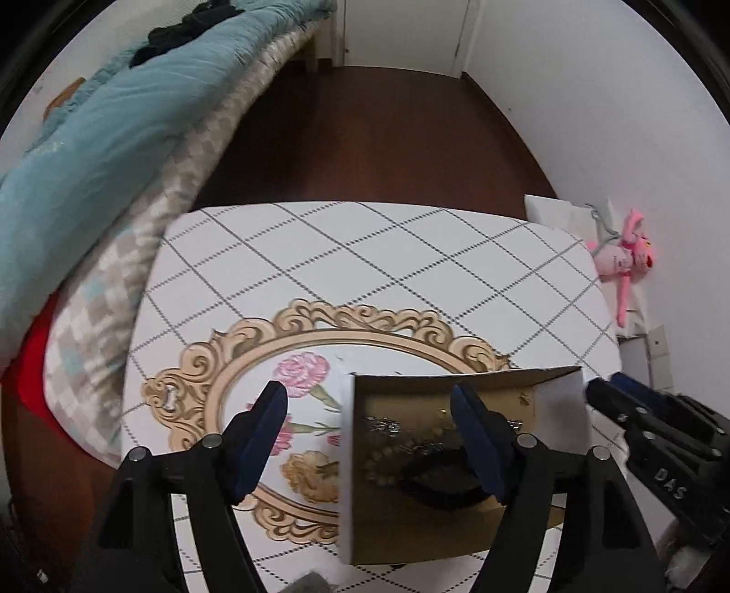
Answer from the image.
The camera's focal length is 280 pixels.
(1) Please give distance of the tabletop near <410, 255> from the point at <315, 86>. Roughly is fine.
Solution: 65 in
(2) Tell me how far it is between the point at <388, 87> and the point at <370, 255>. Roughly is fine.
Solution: 65 in
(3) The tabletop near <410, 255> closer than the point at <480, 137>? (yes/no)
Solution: yes
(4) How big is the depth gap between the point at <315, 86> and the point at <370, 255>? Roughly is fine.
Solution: 39 in
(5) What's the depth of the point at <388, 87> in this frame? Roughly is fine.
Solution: 51 in
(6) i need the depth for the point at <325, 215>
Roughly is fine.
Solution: 11 in
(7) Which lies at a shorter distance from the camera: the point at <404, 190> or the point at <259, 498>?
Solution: the point at <259, 498>
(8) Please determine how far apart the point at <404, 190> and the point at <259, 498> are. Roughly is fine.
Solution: 38 in
